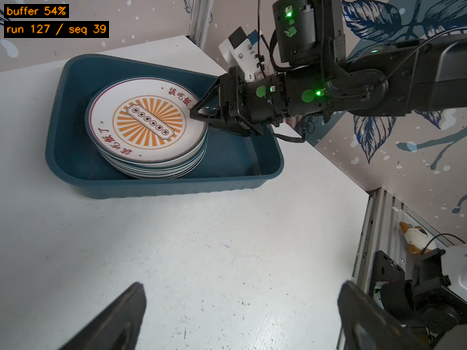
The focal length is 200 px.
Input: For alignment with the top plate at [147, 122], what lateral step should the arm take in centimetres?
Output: Left 15.4 centimeters.
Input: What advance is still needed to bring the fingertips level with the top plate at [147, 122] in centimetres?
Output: Approximately 28.3 centimeters.
